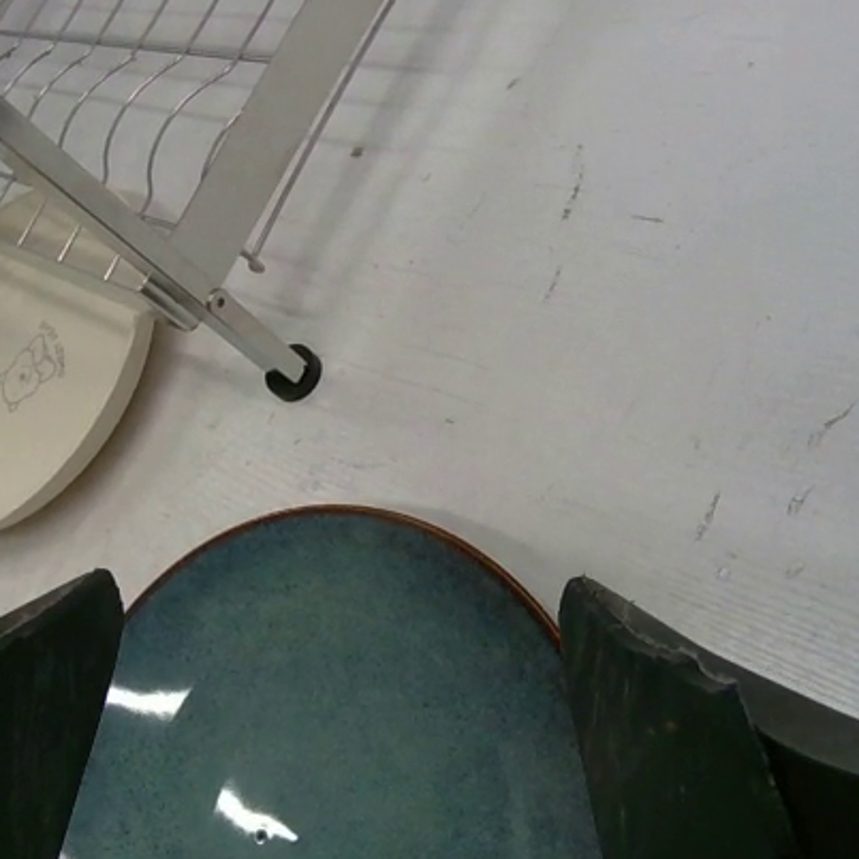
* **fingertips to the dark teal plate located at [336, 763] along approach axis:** 2.5 centimeters
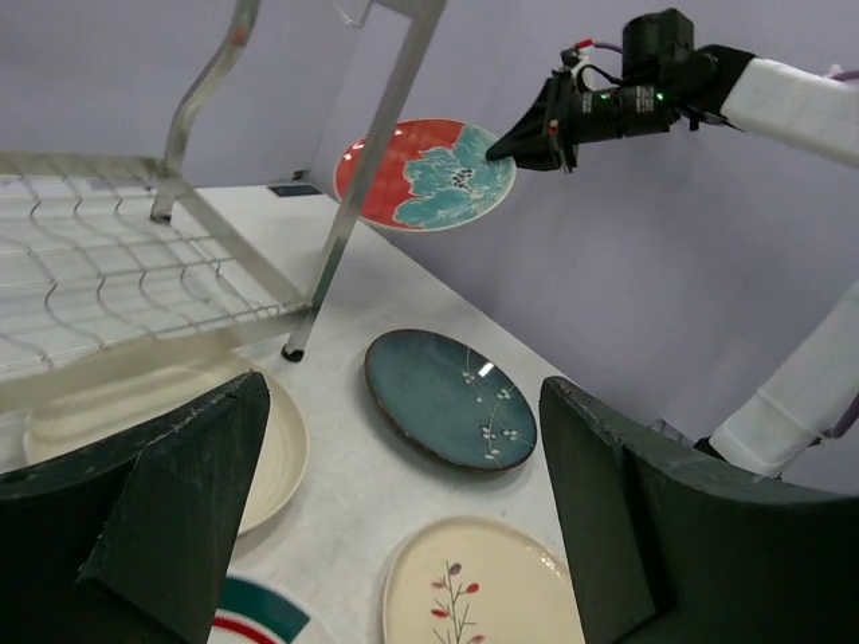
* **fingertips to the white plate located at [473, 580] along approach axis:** 3.0 centimeters
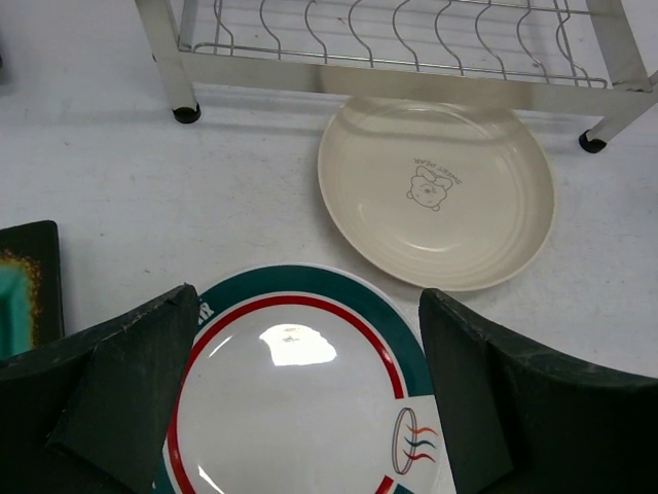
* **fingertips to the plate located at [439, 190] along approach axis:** 17.8 centimeters
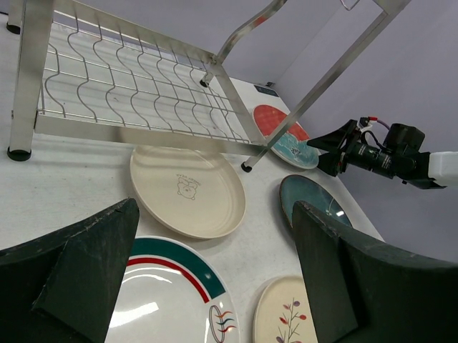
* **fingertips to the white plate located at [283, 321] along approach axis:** 0.7 centimeters
